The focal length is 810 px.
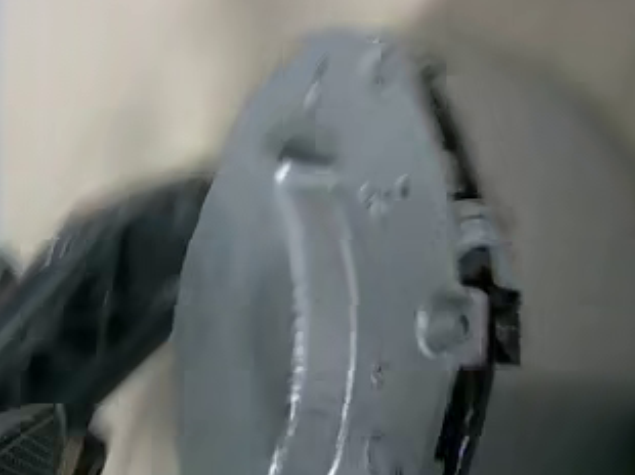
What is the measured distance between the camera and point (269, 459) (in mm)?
99

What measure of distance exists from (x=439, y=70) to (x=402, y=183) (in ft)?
0.057

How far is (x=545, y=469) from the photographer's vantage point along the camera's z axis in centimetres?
8.4

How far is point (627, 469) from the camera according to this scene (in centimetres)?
9.2

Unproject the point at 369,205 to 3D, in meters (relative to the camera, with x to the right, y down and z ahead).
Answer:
(0.005, -0.003, 0.088)

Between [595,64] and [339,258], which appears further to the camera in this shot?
[595,64]

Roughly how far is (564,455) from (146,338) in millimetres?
81

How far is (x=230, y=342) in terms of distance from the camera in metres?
0.115

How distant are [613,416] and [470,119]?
3.5 centimetres

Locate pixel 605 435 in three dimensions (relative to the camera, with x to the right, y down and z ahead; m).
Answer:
(0.031, 0.021, 0.088)

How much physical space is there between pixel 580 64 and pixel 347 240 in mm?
48

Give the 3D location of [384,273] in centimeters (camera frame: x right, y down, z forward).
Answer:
(0.7, 0.4, 8.4)

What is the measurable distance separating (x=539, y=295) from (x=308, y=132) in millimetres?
36

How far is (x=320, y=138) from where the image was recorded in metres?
0.100

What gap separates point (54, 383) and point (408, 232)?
8.7 cm

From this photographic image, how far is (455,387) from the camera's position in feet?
0.251

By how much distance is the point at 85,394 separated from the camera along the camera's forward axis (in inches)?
5.69

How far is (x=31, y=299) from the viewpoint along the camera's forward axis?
0.465ft

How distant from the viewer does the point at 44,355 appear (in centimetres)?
14.2
